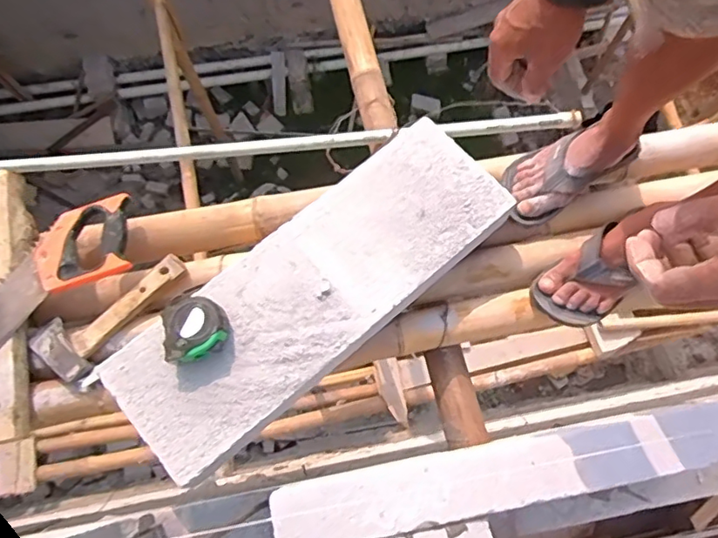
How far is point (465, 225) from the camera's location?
79.7cm

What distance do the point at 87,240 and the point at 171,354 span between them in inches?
12.10

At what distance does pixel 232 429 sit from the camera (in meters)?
0.713

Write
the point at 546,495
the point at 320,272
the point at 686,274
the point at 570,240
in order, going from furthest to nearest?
the point at 570,240
the point at 320,272
the point at 546,495
the point at 686,274

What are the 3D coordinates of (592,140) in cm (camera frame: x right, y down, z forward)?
(34.5, -19.0, 82.2)

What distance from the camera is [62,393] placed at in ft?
2.636

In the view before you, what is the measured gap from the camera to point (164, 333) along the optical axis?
29.03 inches

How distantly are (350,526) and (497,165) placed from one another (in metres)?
0.579

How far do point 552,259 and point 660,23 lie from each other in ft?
1.298

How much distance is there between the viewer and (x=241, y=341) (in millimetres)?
745

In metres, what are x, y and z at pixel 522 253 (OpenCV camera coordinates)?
(0.254, -0.024, 0.867)

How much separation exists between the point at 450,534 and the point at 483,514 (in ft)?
0.157

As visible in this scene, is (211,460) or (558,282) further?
(558,282)

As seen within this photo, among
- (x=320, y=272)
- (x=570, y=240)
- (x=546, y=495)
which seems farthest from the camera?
(x=570, y=240)

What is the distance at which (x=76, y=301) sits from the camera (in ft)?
2.783

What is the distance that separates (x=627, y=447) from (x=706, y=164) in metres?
0.500

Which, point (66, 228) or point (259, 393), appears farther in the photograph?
point (66, 228)

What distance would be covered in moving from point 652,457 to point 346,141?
66.0cm

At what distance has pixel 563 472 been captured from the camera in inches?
26.94

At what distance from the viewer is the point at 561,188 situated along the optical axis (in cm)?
83.5

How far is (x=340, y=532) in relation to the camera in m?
0.666

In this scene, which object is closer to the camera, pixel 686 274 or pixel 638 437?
pixel 686 274

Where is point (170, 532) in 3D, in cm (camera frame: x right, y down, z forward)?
(-27.1, 37.8, 81.3)
